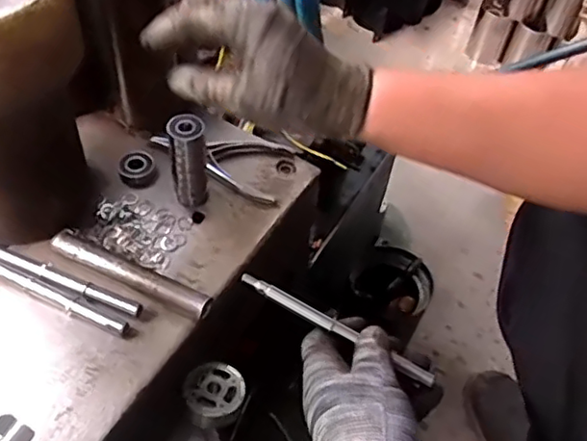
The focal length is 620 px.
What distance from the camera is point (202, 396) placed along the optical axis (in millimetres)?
509

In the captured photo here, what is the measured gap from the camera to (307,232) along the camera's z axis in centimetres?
76.8

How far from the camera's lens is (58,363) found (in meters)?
0.461

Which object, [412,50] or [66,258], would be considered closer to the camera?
[66,258]

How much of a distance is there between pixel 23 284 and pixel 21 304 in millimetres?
16

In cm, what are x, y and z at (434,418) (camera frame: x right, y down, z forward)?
(20.9, 29.3, 91.7)

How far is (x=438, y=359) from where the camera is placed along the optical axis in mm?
972

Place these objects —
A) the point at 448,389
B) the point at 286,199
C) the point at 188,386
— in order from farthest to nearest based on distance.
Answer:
1. the point at 448,389
2. the point at 286,199
3. the point at 188,386

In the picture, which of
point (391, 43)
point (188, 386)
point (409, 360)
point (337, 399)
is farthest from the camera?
point (391, 43)

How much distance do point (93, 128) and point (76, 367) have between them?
25.7cm

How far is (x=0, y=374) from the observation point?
1.494 feet

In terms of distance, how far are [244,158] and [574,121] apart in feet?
0.998

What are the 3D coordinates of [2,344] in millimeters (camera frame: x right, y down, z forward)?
(-221, 94, 471)

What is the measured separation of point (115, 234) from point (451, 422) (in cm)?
61.3

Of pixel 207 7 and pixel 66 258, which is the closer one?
pixel 207 7

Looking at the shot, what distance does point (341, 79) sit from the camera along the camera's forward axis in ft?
1.441

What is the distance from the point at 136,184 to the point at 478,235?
75.4cm

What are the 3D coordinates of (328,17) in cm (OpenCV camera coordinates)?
(8.9, -51.2, 156.5)

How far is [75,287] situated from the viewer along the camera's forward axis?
0.492 m

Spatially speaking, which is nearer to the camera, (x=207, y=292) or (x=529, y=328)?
(x=207, y=292)

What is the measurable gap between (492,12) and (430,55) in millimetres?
179

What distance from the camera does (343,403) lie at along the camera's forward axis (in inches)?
15.61

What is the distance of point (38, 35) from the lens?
1.278 ft
